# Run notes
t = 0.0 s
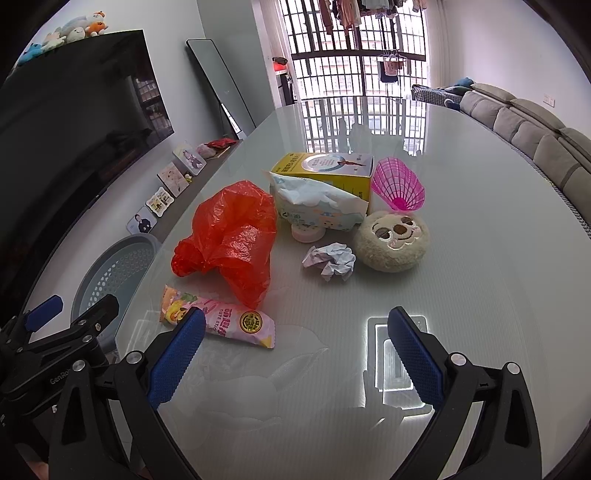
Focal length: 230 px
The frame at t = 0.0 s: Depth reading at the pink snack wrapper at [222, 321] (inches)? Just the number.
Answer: 7.2
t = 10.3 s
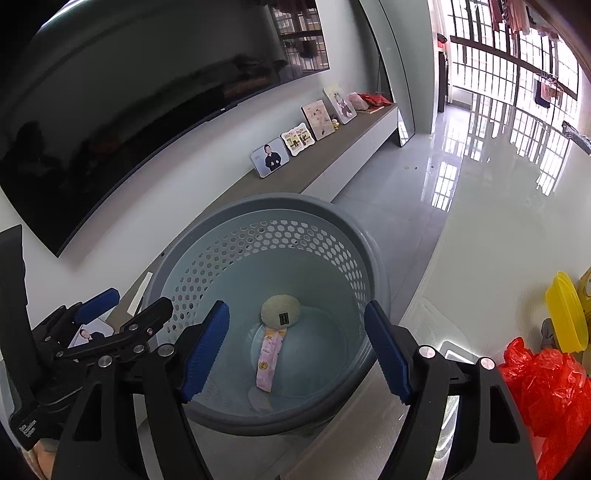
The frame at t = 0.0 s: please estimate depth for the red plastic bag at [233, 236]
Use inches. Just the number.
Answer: 5.8
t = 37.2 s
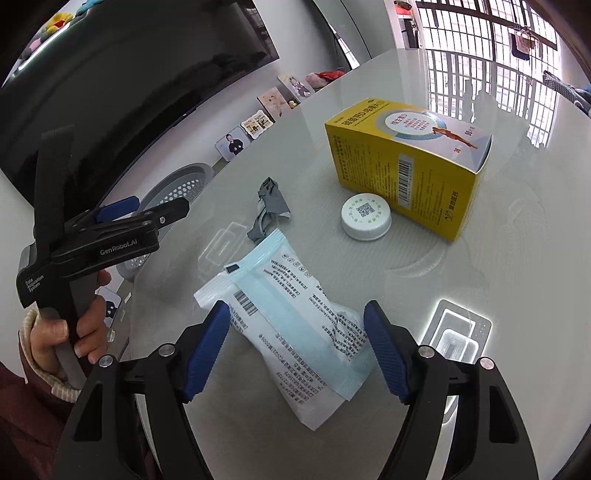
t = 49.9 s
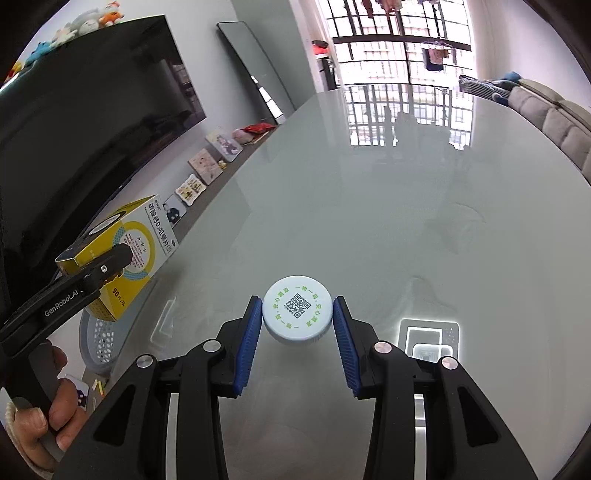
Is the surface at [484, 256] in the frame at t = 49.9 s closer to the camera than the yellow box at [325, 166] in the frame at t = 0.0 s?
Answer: yes
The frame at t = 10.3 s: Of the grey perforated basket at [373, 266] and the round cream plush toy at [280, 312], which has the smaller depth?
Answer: grey perforated basket
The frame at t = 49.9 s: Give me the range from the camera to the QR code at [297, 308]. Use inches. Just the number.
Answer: 4.5
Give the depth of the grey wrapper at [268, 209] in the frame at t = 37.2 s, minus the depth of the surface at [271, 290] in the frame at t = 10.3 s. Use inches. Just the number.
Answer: -8.5
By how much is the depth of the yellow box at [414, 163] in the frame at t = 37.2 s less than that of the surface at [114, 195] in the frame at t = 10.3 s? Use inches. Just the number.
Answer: 17.0
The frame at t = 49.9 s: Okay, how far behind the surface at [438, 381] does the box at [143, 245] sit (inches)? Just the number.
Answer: 4.7
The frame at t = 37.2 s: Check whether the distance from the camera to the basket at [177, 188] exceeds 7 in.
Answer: yes
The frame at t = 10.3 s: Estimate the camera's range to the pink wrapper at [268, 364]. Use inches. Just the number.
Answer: 14.4
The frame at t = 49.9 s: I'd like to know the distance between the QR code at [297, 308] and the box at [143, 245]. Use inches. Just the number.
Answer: 6.3
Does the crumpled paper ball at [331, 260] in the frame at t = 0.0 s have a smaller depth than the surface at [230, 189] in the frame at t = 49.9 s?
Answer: yes
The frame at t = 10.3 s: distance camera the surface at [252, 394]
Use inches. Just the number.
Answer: 12.4
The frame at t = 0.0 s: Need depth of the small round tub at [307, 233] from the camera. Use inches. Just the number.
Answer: 10.0
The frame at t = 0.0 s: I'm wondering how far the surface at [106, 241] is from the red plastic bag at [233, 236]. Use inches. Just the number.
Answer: 43.7
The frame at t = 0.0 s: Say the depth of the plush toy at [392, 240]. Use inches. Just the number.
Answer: 7.4
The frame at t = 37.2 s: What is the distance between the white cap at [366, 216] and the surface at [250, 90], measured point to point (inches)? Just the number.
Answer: 51.0
